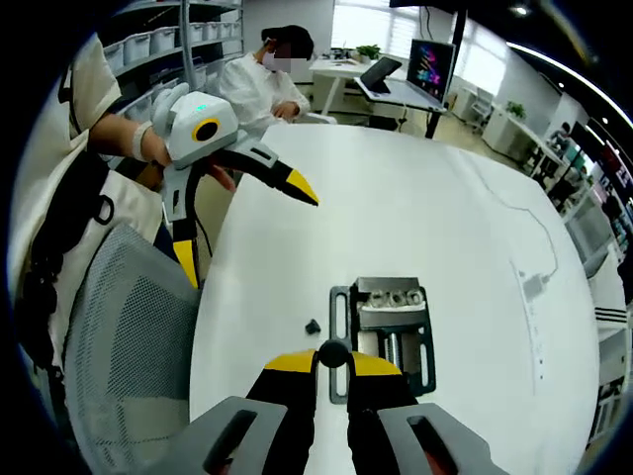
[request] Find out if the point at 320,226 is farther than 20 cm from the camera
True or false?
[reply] true
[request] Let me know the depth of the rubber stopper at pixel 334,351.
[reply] approx. 11.4 cm
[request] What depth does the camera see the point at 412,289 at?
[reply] approx. 23.3 cm
